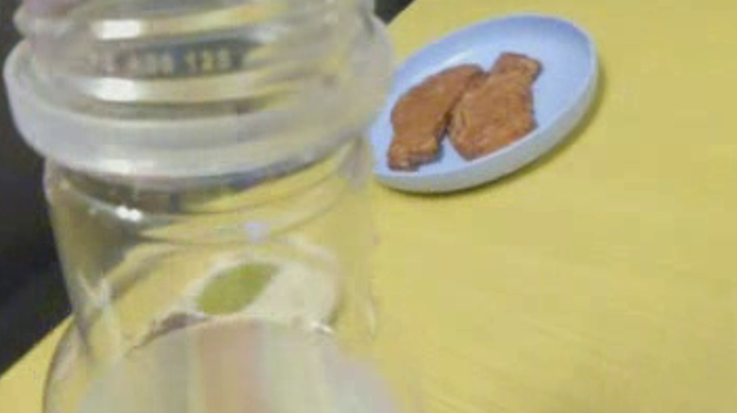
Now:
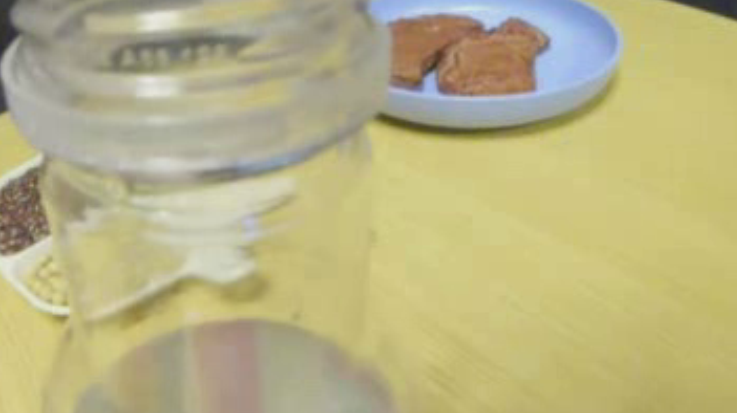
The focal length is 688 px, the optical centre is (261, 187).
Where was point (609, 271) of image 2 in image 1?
[625, 282]
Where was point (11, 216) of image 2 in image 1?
hidden
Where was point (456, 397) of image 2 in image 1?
out of view
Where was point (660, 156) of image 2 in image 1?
[658, 152]
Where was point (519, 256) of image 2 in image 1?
[547, 291]
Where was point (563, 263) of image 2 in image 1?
[585, 286]
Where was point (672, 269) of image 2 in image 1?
[681, 263]
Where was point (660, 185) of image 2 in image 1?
[661, 182]
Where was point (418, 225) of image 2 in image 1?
[462, 285]
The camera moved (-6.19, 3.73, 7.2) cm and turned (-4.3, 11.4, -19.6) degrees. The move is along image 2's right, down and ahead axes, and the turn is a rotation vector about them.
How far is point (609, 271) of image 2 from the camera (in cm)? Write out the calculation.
Match in image 1: (625, 282)
Lens distortion: too large to triangulate
Depth by eye ≈ 28.7 cm
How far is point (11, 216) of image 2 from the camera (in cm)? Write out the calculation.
Match in image 1: hidden, so can't triangulate
Depth by eye ≈ 36.6 cm
